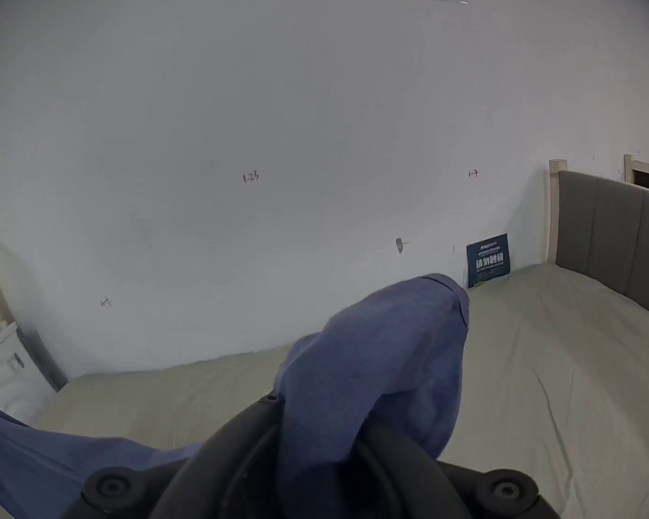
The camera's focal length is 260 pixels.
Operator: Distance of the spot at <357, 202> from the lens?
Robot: around 0.675 metres
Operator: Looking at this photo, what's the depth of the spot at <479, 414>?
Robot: around 0.360 metres
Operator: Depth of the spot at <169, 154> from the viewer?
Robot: around 0.582 metres
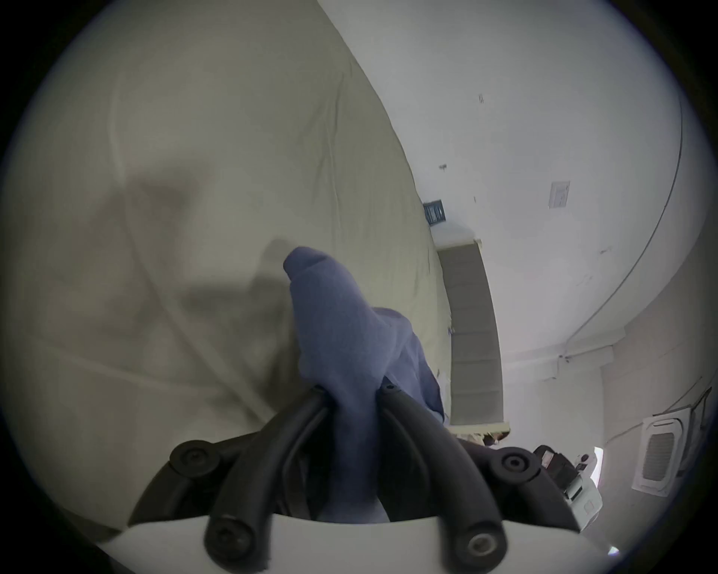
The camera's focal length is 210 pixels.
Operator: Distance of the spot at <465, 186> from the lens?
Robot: around 1.062 metres
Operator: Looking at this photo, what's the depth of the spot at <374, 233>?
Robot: around 0.304 metres
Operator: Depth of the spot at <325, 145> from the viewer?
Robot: around 0.204 metres
